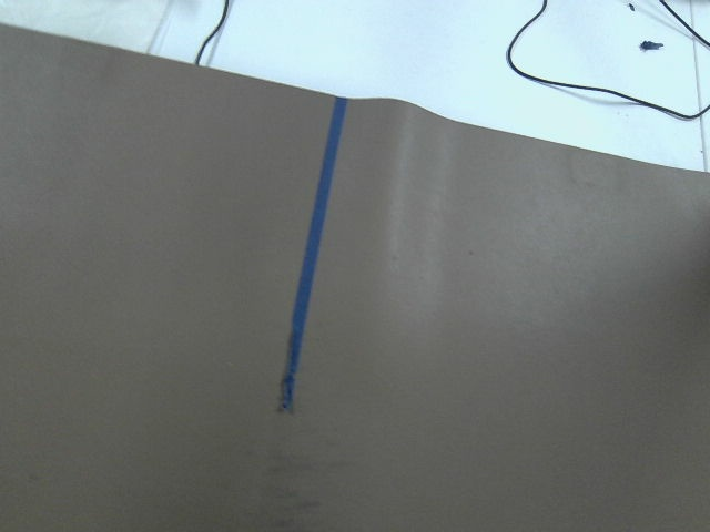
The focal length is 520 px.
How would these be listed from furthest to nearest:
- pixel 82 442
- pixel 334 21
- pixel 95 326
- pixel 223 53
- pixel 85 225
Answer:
1. pixel 334 21
2. pixel 223 53
3. pixel 85 225
4. pixel 95 326
5. pixel 82 442

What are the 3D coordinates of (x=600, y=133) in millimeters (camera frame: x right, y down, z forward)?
(277, -153, 582)

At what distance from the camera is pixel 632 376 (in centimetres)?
38.0

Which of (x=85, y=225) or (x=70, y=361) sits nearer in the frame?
(x=70, y=361)

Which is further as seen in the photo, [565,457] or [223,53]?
[223,53]

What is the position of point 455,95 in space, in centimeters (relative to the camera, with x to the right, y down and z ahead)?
(11.2, -19.4, 57.7)

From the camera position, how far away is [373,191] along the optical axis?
16.13 inches

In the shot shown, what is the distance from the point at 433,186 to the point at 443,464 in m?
0.210

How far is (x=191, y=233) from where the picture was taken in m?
0.383

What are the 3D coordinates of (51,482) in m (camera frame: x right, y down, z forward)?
(-0.189, 0.133, 0.319)

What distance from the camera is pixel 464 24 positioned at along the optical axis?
615 millimetres

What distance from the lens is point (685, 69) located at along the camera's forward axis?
0.630 m

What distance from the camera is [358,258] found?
39.0cm

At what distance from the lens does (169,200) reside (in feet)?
1.278

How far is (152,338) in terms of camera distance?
13.94 inches

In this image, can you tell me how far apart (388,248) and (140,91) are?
23.9cm

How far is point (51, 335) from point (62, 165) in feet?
0.430

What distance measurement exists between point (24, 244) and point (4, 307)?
0.047 m

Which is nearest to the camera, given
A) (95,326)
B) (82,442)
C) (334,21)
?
(82,442)

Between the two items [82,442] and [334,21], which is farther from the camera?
[334,21]

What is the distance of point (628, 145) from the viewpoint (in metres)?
0.581

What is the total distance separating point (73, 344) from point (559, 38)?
615mm
